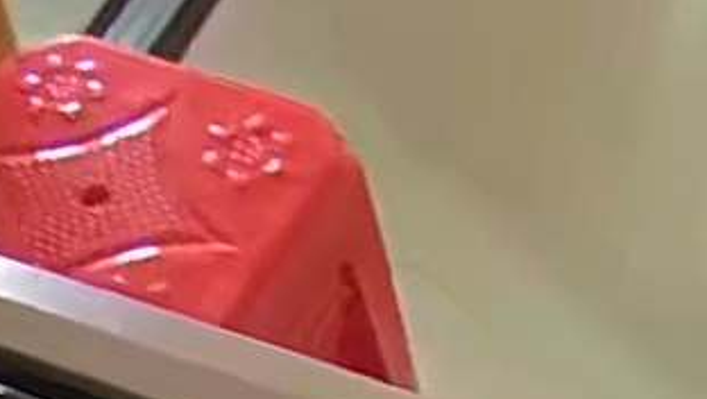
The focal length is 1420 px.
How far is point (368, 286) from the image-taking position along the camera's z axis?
1124 millimetres

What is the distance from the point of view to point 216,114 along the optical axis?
1.032 m

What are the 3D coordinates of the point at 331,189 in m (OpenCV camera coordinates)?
(-0.016, -0.008, 1.072)

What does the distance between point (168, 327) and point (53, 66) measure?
0.448 metres

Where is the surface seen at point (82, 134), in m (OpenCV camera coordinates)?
(-0.201, -0.048, 1.045)

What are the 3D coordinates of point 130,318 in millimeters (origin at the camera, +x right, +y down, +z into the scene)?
(-113, 60, 714)

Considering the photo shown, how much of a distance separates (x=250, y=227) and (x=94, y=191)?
0.126 metres

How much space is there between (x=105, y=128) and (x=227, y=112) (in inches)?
3.67

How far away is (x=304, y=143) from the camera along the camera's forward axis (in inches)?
40.70

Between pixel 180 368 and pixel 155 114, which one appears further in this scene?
pixel 155 114

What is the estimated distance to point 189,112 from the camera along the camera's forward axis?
1.034m

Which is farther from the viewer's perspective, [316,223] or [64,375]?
[316,223]

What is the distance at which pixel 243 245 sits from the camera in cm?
96.0

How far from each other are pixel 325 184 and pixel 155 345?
1.245 feet

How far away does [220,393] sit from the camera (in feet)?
2.201

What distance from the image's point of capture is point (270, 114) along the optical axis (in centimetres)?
102.8

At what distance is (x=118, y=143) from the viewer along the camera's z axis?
102.4 cm

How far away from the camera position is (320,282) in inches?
43.60

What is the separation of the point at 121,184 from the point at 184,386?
13.85 inches

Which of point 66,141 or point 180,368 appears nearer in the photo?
point 180,368

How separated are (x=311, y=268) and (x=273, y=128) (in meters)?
0.132
